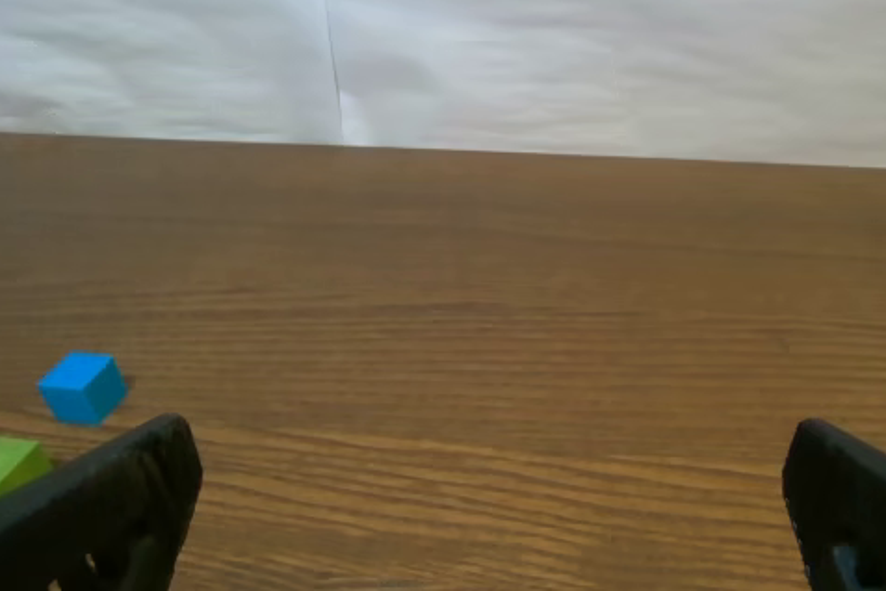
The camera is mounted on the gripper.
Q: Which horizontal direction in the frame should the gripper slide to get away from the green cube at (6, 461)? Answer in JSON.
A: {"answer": "right"}
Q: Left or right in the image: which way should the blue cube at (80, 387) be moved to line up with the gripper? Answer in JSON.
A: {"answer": "right"}
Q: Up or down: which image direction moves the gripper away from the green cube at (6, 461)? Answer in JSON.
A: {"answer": "up"}
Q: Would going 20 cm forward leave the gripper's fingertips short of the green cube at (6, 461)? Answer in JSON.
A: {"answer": false}
